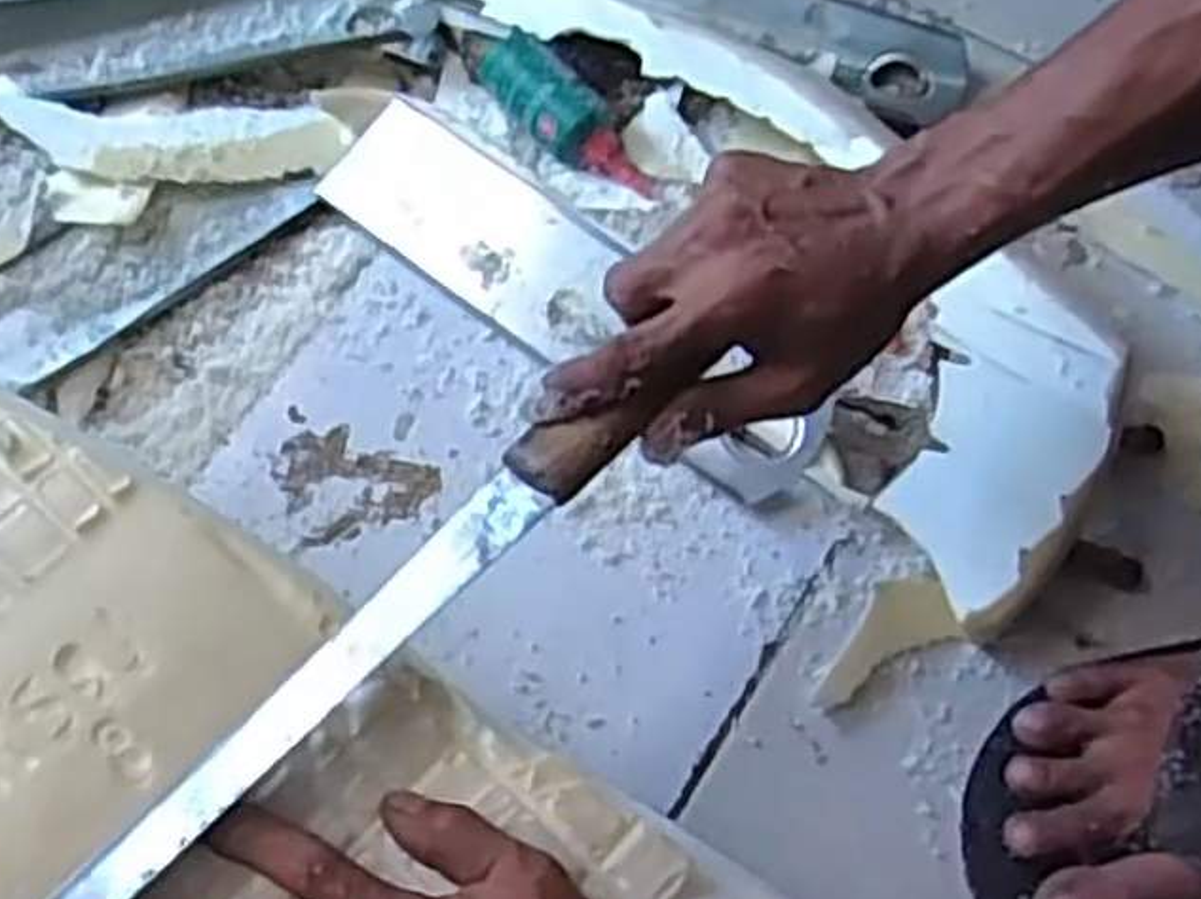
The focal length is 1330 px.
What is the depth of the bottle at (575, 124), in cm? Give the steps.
Edge pixels: (484, 41), (654, 198)
Actual size: about 12.9 cm
Size in pixels = sqrt((654 - 484)^2 + (198 - 41)^2) = 231 px
Distance = focal length * actual size / size in pixels = 1330 * 12.9 / 231 = 74.3 cm
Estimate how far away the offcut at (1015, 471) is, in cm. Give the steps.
Edge pixels: (1054, 283), (957, 620)
Actual size: about 16.7 cm
Size in pixels = sqrt((1054 - 957)^2 + (620 - 283)^2) = 351 px
Distance = focal length * actual size / size in pixels = 1330 * 16.7 / 351 = 63.3 cm
